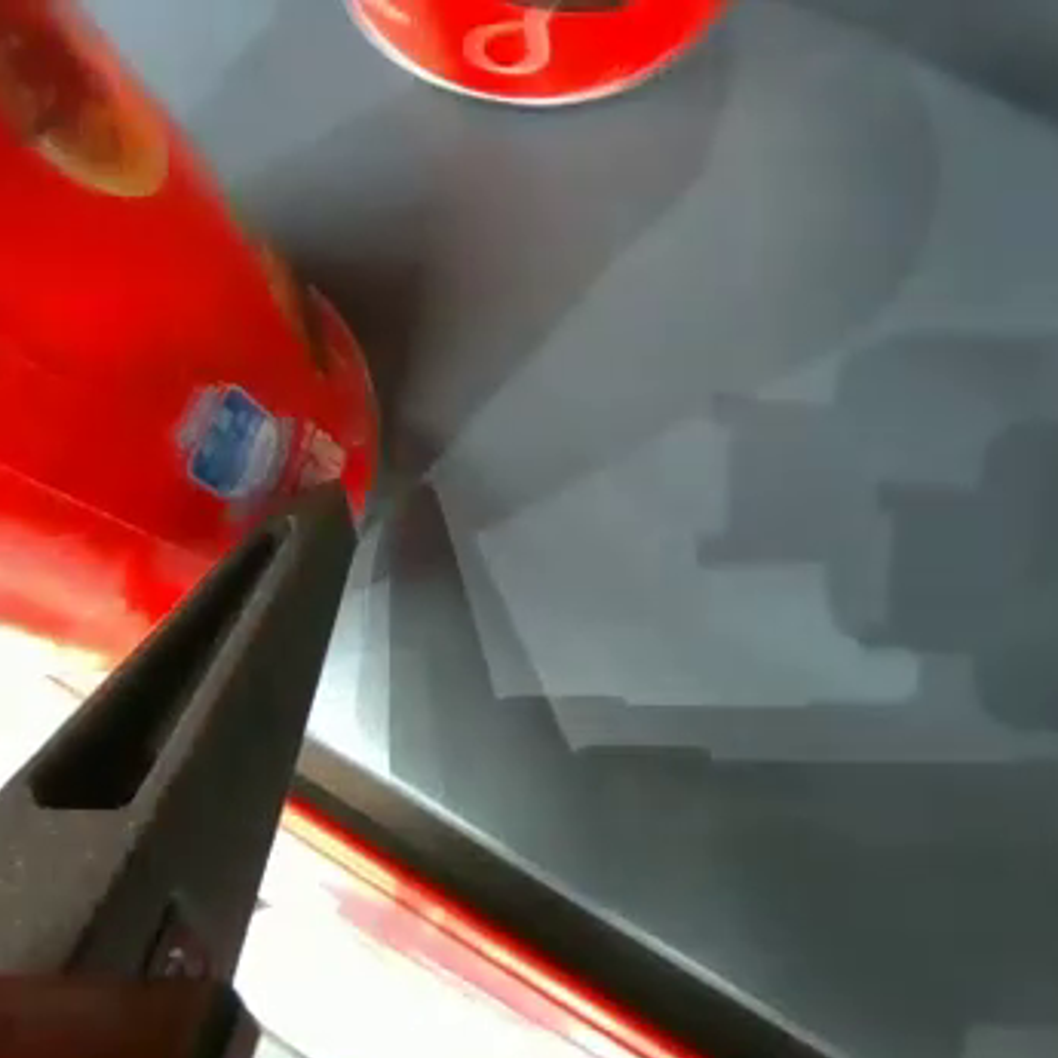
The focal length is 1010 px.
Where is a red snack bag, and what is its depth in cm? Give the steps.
Pixel: (519, 50)
Opposite edges: (384, 52), (682, 52)
Apparent span = 682 - 384 = 298 px
Real span ≈ 4.8 cm
Depth = focal length · real span / apparent span = 1010 · 4.8 / 298 = 16.3 cm
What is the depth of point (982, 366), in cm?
15.3
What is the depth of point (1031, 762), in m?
0.14
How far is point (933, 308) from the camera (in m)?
0.15
